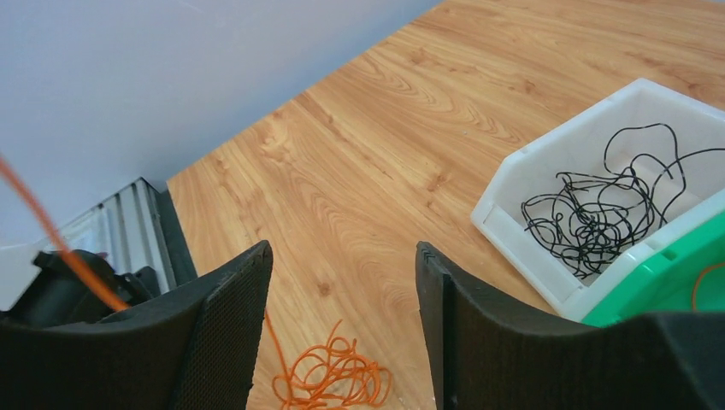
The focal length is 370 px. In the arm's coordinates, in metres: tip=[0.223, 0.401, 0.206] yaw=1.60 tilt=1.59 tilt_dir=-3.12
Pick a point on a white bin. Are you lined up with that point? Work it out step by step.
White bin: at (645, 104)
Going straight down, the gripper lands at: (422, 383)
Error right in the picture ≈ 0.218 m
Error up in the picture ≈ 0.175 m
Picture right, in the arm's axes = (cos(yaw), sin(yaw)) = (cos(1.60), sin(1.60)) = (-0.029, 1.000)
Picture up, in the arm's axes = (-sin(yaw), cos(yaw)) = (-1.000, -0.029)
Move = error right · picture right + error up · picture up = 0.218 · (-0.029, 1.000) + 0.175 · (-1.000, -0.029) = (-0.181, 0.213) m
Target = tip + move = (0.223, 0.401) + (-0.181, 0.213) = (0.042, 0.614) m
Length of the move = √((-0.181)² + 0.213²) = 0.280 m
Lined up (within 0.02 m)? 0.280 ≥ 0.02, so no
